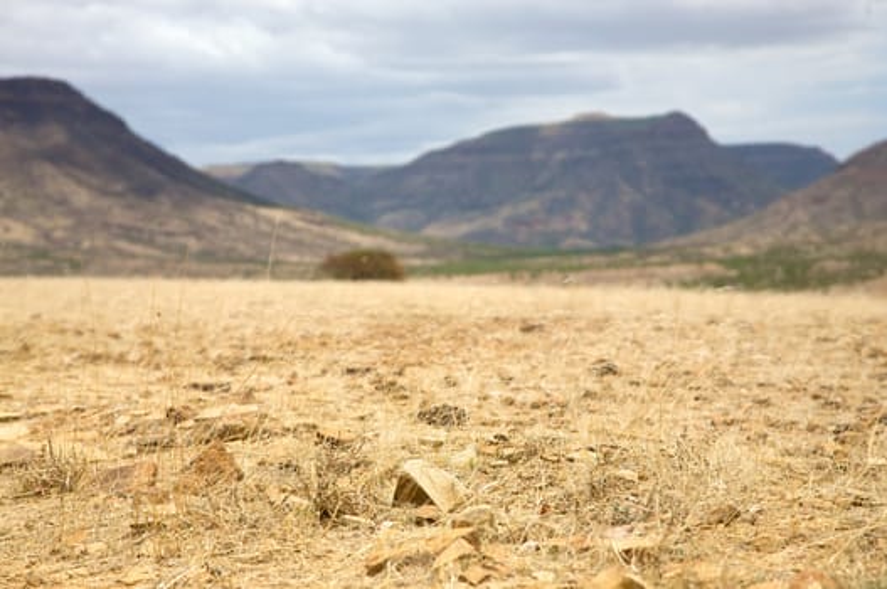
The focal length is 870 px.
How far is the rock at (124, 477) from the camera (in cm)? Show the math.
Endpoints: (98, 485), (158, 472)
Real size ~ 31.1 cm
Apparent size = sqrt((158 - 98)**2 + (485 - 472)**2) = 61 px
Distance from the camera = focal length * real size / apparent size = 870 * 31.1 / 61 = 443.6 cm
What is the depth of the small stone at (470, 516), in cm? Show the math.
Endpoints: (451, 516), (495, 516)
Real size ~ 17.8 cm
Apparent size = 495 - 451 = 44 px
Distance from the camera = focal length * real size / apparent size = 870 * 17.8 / 44 = 352.0 cm
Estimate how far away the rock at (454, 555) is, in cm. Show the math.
Endpoints: (432, 566), (474, 546)
Real size ~ 17.3 cm
Apparent size = sqrt((474 - 432)**2 + (566 - 546)**2) = 47 px
Distance from the camera = focal length * real size / apparent size = 870 * 17.3 / 47 = 320.2 cm
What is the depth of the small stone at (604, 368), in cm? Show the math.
Endpoints: (591, 369), (618, 367)
Real size ~ 22.3 cm
Apparent size = sqrt((618 - 591)**2 + (369 - 367)**2) = 27 px
Distance from the camera = focal length * real size / apparent size = 870 * 22.3 / 27 = 718.6 cm
